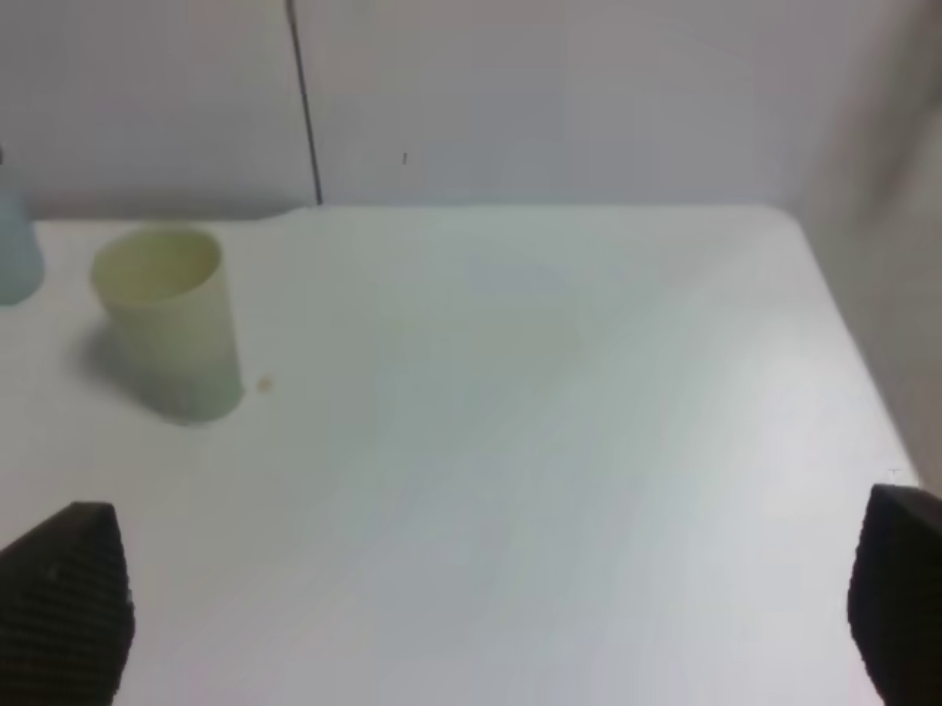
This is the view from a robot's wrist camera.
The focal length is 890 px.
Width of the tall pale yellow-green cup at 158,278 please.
61 millimetres
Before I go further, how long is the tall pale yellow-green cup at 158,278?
117 millimetres
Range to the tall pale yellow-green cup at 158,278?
525 millimetres
